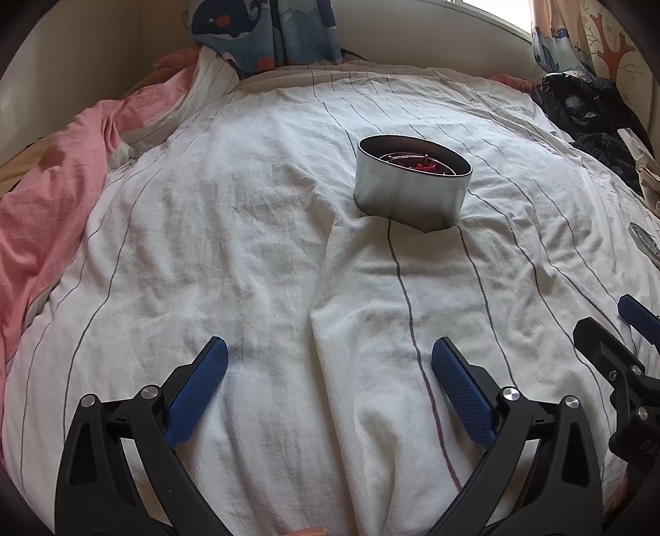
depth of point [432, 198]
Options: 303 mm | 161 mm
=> 161 mm
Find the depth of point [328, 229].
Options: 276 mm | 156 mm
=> 156 mm
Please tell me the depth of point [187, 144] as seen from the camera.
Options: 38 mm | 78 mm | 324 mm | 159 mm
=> 324 mm
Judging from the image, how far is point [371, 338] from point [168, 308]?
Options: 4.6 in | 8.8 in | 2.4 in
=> 4.6 in
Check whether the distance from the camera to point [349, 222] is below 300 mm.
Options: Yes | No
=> Yes
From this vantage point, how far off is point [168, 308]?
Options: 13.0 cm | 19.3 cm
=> 13.0 cm
